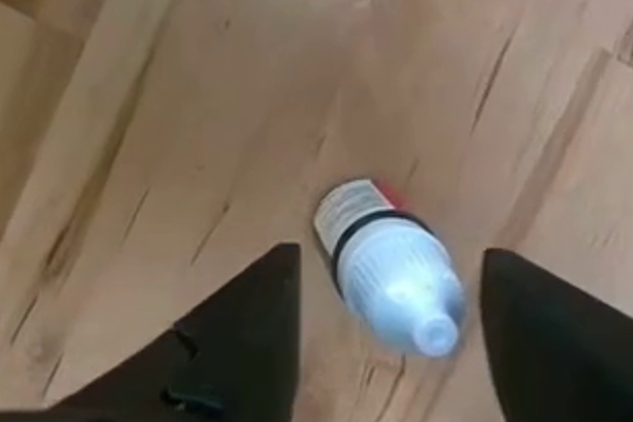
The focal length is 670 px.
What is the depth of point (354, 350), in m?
0.14
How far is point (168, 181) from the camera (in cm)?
12.5
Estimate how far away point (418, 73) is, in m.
0.13
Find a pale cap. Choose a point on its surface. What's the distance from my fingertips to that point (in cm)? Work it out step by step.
Where the fingertips would meet: pixel (404, 282), depth ≈ 11.0 cm
Pale cap: pixel (387, 284), depth ≈ 9.5 cm
Ahead = object depth − fingertip depth = 9.5 − 11.0 = -1.5 cm
Right of the fingertips ≈ -0.4 cm
Down from the fingertips ≈ -0.2 cm
Distance = √(ahead² + right² + down²) = √((-1.5)² + (-0.4)² + (-0.2)²) = 1.6 cm
